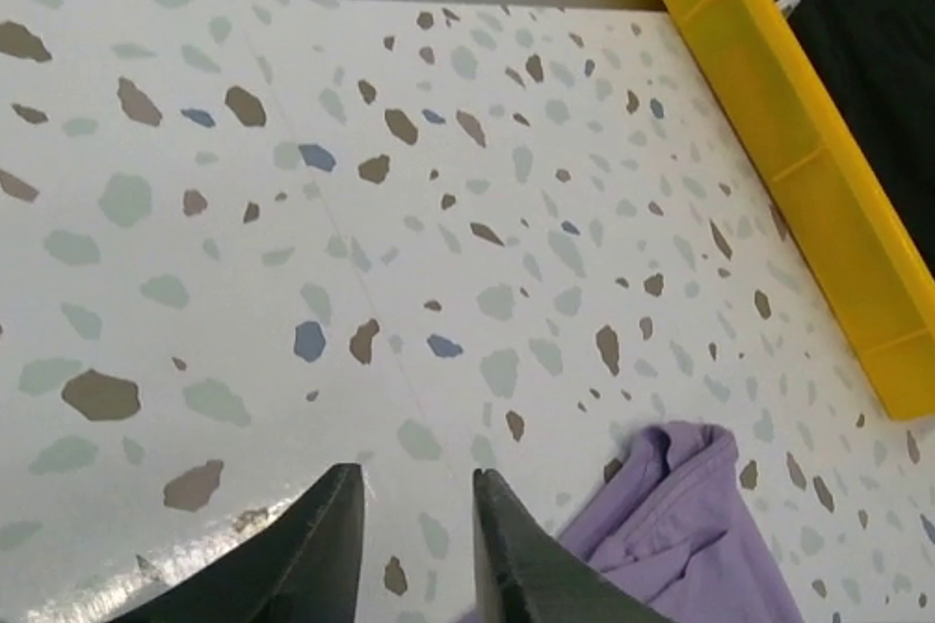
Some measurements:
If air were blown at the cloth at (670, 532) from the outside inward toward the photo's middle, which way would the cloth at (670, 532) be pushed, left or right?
Left

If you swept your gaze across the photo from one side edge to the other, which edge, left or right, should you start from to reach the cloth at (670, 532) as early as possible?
Right

